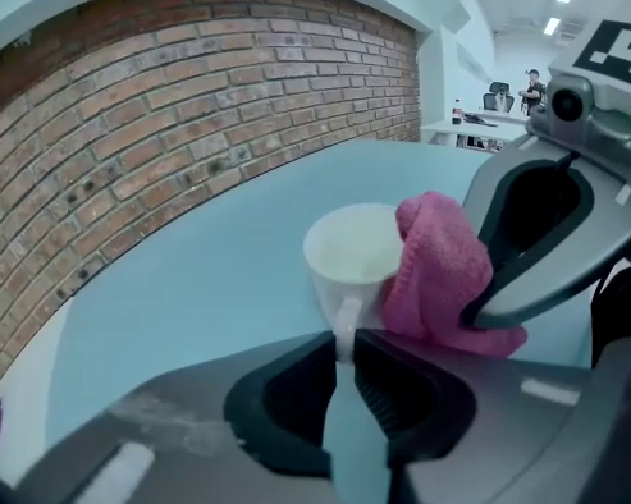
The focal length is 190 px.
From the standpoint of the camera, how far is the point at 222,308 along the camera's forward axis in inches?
8.91

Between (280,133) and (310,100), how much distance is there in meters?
0.184

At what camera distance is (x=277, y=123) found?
564 mm

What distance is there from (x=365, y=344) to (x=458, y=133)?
1.153 metres

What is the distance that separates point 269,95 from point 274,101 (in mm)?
27

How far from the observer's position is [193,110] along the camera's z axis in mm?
402

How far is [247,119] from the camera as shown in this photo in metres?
0.503

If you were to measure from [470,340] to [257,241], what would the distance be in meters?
0.305

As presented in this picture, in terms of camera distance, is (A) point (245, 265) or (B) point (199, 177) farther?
(B) point (199, 177)

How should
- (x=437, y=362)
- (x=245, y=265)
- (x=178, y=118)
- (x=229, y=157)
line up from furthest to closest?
(x=229, y=157) → (x=178, y=118) → (x=245, y=265) → (x=437, y=362)

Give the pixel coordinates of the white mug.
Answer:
(356, 242)

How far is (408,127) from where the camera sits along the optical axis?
1055 mm

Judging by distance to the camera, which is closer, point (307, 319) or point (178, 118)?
point (307, 319)

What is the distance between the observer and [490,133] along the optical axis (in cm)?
63.4

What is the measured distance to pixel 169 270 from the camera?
316mm

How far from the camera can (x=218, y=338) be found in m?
0.196

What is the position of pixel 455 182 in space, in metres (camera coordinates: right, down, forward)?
(0.286, -0.141, 0.321)

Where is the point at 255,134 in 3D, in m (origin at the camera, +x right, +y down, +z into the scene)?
(-0.198, -0.366, 0.540)
